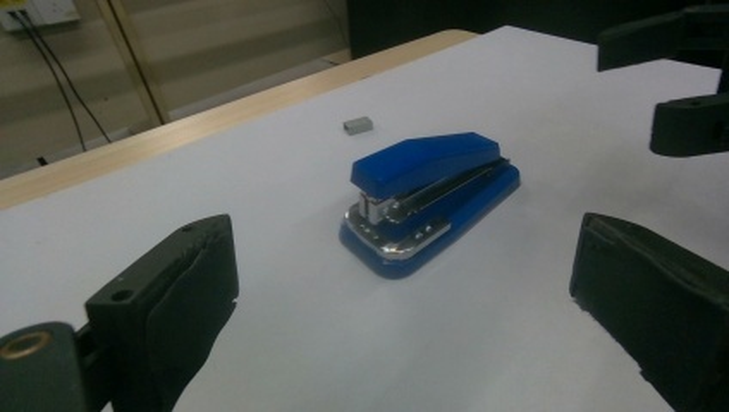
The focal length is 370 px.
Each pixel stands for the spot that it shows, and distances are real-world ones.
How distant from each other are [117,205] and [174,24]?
1.239 metres

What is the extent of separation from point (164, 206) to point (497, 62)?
39.2cm

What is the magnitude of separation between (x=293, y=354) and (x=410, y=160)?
0.115 m

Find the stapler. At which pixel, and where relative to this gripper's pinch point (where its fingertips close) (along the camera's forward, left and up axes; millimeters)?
[427,199], offset (110, -28, 11)

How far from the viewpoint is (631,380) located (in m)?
0.165

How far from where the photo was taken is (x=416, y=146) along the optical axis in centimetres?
21.3

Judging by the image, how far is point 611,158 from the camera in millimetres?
291

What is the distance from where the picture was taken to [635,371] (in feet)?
0.550

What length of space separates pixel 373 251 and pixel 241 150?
0.172m

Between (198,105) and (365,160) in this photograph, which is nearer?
(365,160)

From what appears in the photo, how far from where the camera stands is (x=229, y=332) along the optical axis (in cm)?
19.0

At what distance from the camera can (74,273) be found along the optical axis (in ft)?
0.732

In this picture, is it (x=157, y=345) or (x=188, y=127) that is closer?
(x=157, y=345)

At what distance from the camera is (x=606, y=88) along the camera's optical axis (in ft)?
1.261

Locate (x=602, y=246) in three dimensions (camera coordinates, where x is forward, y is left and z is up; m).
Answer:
(0.081, -0.052, -0.009)

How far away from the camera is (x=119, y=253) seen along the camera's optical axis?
23.5 cm

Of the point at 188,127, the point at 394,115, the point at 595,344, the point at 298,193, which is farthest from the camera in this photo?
the point at 188,127

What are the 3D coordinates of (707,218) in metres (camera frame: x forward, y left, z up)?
(0.239, -0.221, -0.008)
